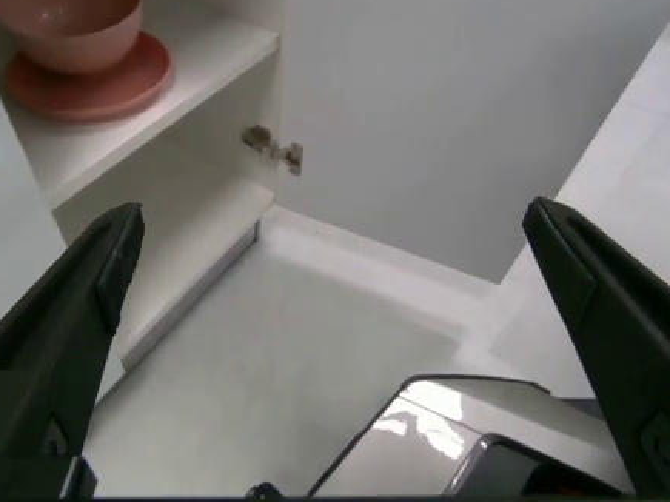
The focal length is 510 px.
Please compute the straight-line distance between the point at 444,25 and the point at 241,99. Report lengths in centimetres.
31.9 centimetres
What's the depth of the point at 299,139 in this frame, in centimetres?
76.6 centimetres
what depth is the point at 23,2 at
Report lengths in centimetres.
51.9 centimetres
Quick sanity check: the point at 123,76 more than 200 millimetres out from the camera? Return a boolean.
True
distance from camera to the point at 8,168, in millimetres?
371 millimetres
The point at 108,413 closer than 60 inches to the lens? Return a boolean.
True
